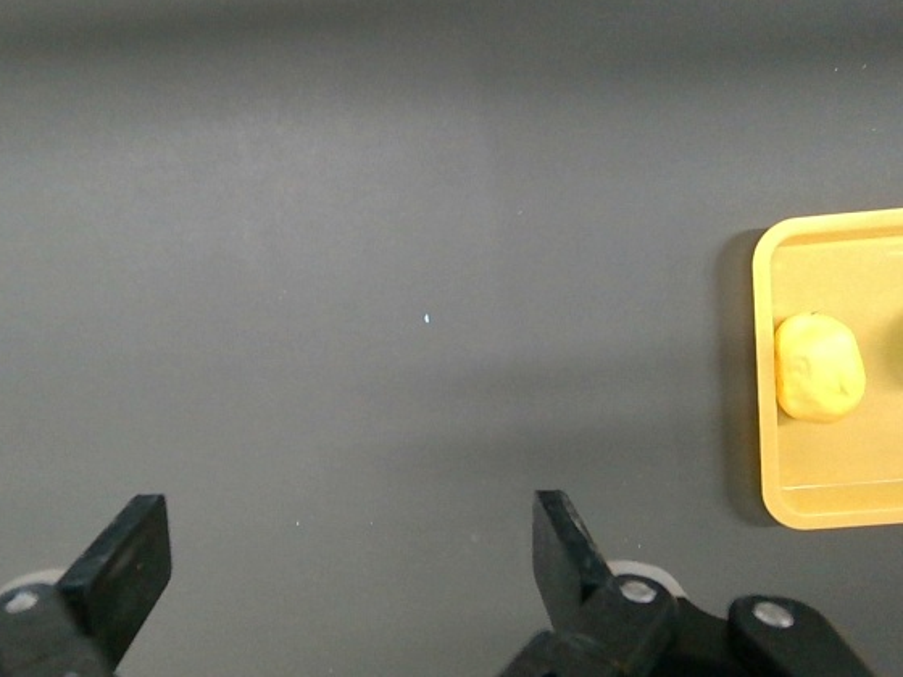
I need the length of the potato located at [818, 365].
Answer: close to 8.7 cm
